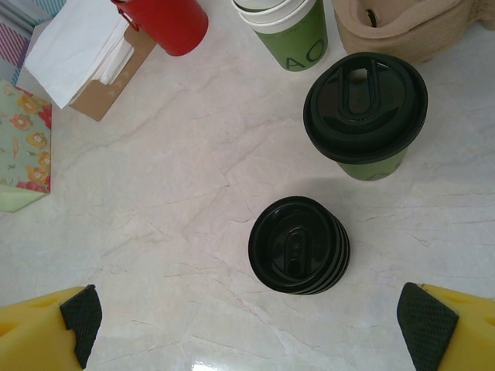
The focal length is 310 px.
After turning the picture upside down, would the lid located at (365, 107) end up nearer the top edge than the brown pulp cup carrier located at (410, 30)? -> yes
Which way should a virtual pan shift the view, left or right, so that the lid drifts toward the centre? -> right
